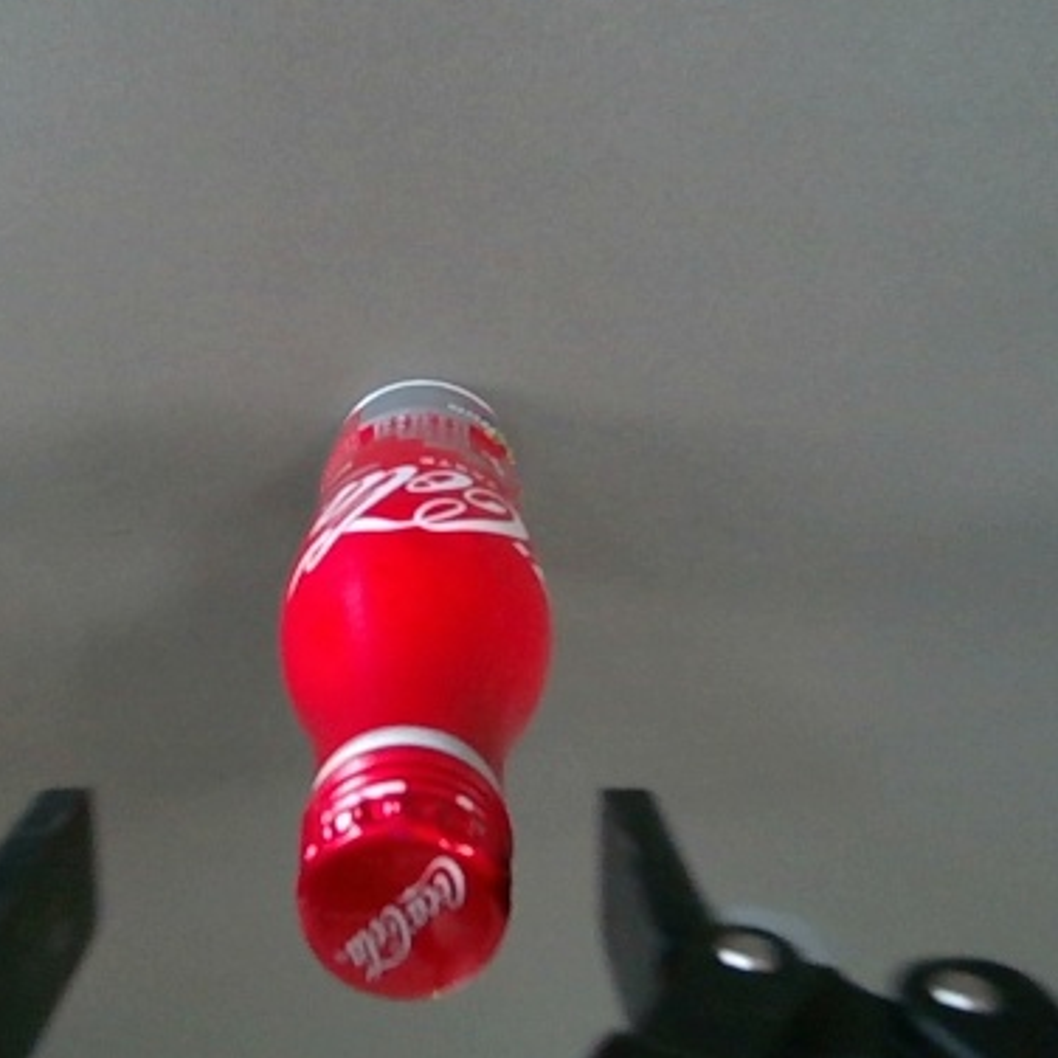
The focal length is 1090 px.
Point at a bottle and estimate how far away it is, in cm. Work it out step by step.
Position in the image: (417, 614)
Opposite edges: (288, 689), (541, 689)
Size in the image = 541 - 288 = 253 px
Physical size: about 4.0 cm
Distance from the camera = focal length * physical size / size in the image = 1090 * 4.0 / 253 = 17.2 cm
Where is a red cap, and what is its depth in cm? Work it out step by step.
Position in the image: (403, 890)
Opposite edges: (405, 747), (405, 997)
Size in the image = 997 - 747 = 250 px
Physical size: about 2.8 cm
Distance from the camera = focal length * physical size / size in the image = 1090 * 2.8 / 250 = 12.2 cm
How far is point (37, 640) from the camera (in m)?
0.317
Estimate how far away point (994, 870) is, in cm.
33.3
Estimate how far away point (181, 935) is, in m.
0.345
